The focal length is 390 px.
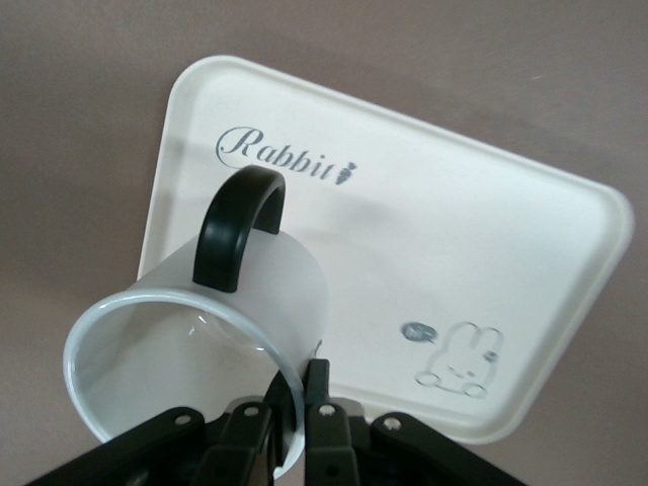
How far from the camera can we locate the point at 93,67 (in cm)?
22.6

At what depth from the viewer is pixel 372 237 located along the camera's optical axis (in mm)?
262

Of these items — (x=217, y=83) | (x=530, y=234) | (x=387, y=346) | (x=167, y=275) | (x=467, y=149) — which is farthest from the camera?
(x=387, y=346)

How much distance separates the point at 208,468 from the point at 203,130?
0.195 metres

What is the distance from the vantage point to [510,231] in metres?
0.266

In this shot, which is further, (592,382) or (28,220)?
(592,382)

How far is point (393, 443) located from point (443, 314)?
0.636 feet

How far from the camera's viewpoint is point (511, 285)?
280mm

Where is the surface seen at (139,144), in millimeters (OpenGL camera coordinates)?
(-116, 64, -240)

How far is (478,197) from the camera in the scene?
0.843 ft

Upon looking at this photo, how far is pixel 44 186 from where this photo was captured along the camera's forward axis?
24.7 cm

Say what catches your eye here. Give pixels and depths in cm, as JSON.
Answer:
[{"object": "cup", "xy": [193, 345], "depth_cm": 20.5}]

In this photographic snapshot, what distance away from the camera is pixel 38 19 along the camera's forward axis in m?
0.217

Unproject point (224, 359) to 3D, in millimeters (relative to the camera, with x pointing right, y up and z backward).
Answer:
(-55, -60, -210)

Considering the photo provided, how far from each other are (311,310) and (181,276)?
57mm

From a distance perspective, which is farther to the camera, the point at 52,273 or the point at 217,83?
the point at 52,273

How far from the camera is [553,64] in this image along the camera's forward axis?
0.233 m

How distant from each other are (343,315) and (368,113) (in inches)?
5.41
